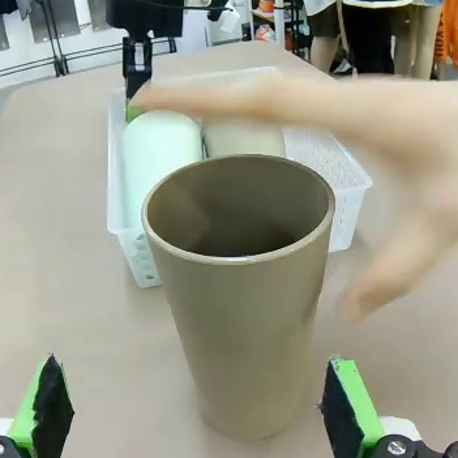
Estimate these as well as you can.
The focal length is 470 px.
To grasp the brown-tan cup at x=236, y=226, the gripper must open about 71 mm.
The depth of the brown-tan cup at x=236, y=226 is 254 mm.
The distance from the basket at x=343, y=165 to the brown-tan cup at x=236, y=226 is 191 mm.
The z-distance from the camera to the basket is 400 mm.
